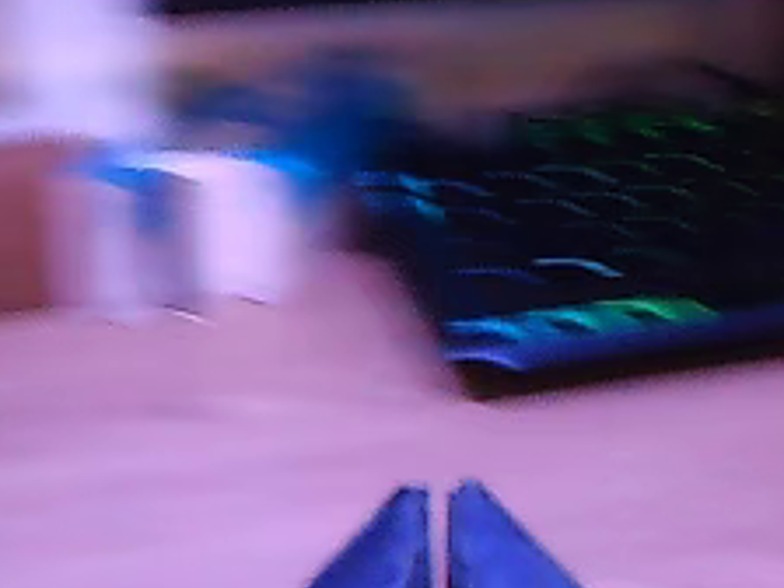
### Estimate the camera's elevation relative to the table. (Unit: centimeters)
24.5

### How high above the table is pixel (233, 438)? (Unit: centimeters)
0.0

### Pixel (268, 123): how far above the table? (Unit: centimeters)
3.4

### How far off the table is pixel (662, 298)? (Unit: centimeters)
2.4

